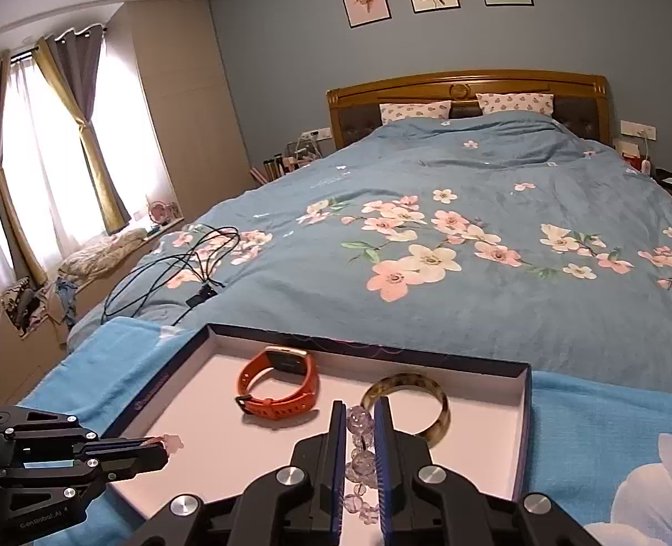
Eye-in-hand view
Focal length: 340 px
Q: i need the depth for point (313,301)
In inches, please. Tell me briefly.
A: Relative to the camera, point (313,301) sits at a depth of 19.6 inches.
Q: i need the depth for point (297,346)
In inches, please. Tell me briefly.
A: Relative to the camera, point (297,346) sits at a depth of 11.1 inches.
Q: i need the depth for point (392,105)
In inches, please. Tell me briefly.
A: Relative to the camera, point (392,105) sits at a depth of 76.3 inches.
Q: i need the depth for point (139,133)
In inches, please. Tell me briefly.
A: Relative to the camera, point (139,133) sits at a depth of 85.2 inches.
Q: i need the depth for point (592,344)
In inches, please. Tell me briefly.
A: Relative to the camera, point (592,344) sits at a depth of 12.2 inches.
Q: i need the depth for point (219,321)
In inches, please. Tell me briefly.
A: Relative to the camera, point (219,321) sits at a depth of 20.8 inches.
